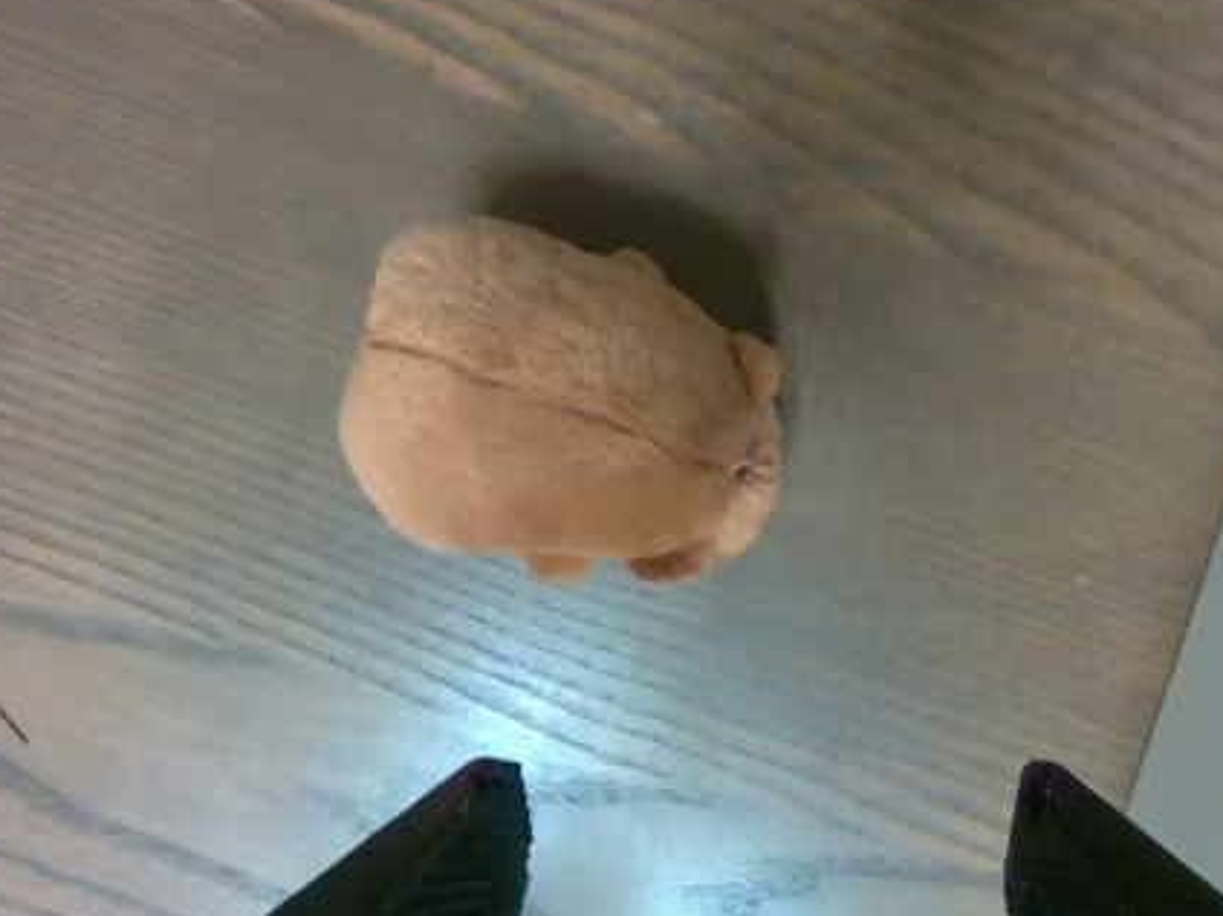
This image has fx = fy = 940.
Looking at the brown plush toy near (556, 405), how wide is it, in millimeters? Roughly 99 mm.
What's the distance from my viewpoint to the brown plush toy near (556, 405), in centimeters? Roughly 19.4 cm.
